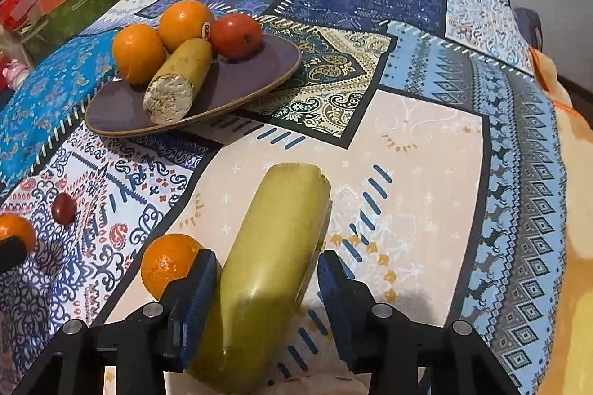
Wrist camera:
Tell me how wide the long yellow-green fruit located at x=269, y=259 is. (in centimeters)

3.5 cm wide.

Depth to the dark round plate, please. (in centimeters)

Looks like 21.2 cm.

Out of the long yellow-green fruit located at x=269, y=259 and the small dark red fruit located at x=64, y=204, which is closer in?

The long yellow-green fruit is closest.

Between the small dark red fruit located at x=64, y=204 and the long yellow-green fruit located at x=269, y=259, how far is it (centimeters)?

They're about 16.6 cm apart.

